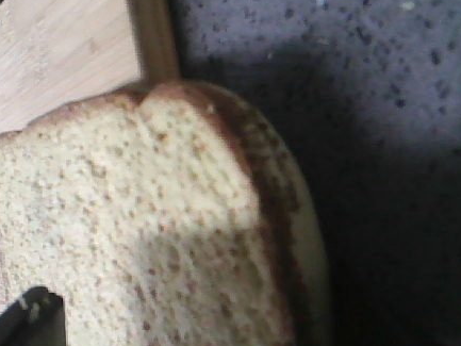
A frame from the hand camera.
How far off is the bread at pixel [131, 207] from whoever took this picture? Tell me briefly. Roughly 13.7 centimeters from the viewpoint.
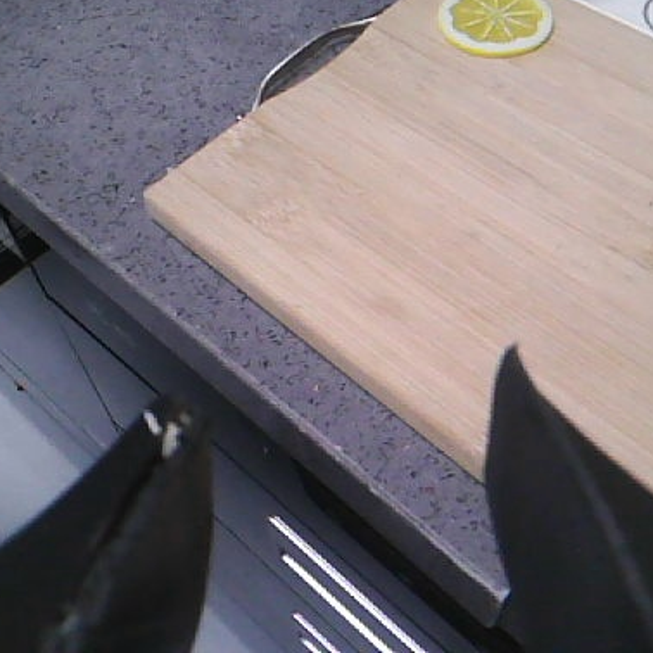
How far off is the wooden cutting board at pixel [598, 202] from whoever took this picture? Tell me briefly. Roughly 36.5 centimeters from the viewpoint.
